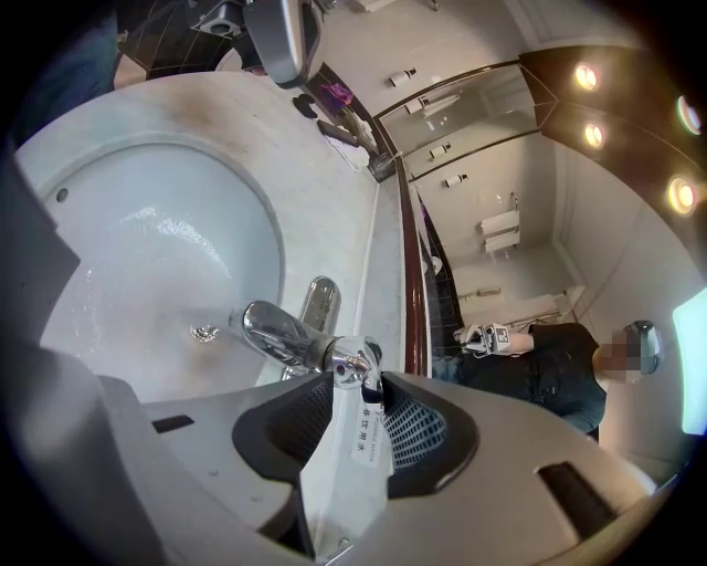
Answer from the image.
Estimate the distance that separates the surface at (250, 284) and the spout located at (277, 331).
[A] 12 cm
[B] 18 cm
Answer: A
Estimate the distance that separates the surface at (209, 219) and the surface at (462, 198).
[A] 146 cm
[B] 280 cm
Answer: A
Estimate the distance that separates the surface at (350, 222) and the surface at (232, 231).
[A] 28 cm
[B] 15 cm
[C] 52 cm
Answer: A
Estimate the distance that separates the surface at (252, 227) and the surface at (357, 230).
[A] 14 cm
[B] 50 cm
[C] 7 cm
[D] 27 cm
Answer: D
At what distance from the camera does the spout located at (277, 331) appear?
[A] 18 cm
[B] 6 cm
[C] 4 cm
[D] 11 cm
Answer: D
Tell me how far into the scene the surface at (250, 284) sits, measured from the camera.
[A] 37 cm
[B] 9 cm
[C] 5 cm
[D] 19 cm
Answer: D
